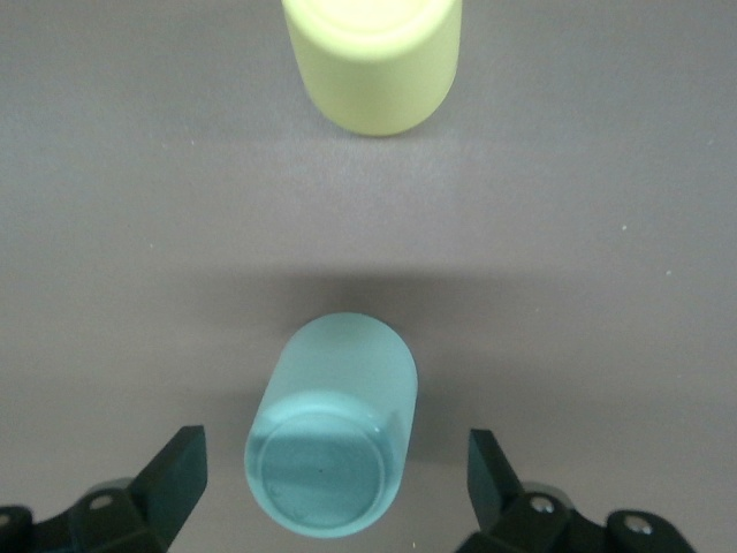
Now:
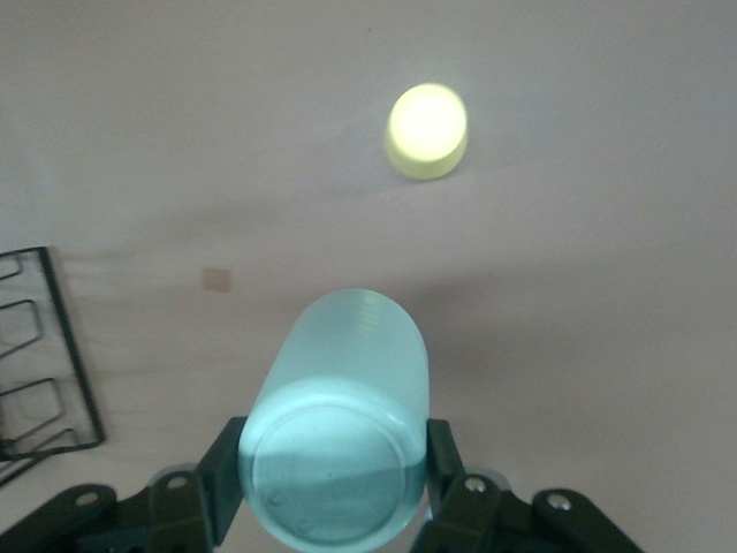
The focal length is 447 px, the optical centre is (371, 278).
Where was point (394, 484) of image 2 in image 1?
moved
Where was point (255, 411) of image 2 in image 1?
moved
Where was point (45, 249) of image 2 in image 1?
out of view
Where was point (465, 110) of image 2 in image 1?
[464, 17]
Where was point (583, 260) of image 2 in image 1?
[619, 345]
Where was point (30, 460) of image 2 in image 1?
out of view
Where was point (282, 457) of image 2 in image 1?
moved
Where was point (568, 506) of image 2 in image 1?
on the gripper
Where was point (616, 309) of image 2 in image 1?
[658, 442]
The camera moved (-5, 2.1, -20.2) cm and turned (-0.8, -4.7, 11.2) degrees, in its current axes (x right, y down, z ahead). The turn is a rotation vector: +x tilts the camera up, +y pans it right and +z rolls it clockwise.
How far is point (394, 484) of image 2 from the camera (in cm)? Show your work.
In image 1: it moved, so can't triangulate
Depth ≈ 12.7 cm
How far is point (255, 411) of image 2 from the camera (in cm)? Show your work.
In image 1: it moved, so can't triangulate
Depth ≈ 13.2 cm
